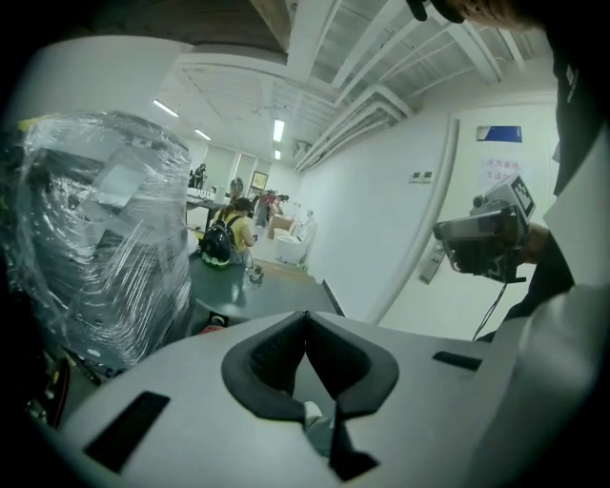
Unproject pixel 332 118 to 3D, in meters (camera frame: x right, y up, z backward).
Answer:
(0.474, 2.237, -2.109)

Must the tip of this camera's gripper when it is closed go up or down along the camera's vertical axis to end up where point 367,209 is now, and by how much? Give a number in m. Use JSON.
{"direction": "up", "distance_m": 0.429}

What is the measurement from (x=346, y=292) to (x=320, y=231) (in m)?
1.394

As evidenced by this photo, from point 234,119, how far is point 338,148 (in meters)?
2.824

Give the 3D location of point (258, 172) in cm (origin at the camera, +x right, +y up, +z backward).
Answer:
(-168.6, 254.7, -475.8)

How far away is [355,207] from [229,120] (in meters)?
4.102

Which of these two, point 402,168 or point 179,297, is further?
point 402,168

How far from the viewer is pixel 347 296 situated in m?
1.445

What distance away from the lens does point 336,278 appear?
1.728 m

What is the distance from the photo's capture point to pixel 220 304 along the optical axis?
1062 mm

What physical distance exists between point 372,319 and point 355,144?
8.441 feet

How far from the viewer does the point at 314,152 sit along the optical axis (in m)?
3.320

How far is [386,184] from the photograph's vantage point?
130.3 cm

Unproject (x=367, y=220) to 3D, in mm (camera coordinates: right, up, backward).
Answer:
(663, 240, -1479)

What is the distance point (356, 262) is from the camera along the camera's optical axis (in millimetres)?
1466

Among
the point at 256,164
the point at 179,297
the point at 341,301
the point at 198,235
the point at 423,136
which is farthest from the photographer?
the point at 256,164

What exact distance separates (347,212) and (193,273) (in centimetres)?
199.1

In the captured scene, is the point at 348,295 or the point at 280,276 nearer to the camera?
the point at 348,295

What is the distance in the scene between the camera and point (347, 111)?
56.01 inches

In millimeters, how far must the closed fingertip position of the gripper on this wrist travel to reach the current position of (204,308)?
717

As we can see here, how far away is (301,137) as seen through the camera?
323.9cm

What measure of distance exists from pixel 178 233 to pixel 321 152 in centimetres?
349.3

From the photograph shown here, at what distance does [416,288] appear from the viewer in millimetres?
751

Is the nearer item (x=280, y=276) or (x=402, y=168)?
(x=402, y=168)

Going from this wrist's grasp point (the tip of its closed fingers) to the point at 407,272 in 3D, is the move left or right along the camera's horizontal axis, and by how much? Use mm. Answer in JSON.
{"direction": "right", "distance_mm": 684}

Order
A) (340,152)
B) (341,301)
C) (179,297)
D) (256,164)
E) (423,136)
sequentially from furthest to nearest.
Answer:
(256,164) > (340,152) > (341,301) > (423,136) > (179,297)

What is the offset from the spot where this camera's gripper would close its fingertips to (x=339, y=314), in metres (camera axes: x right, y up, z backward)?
(0.356, -0.712, -1.329)
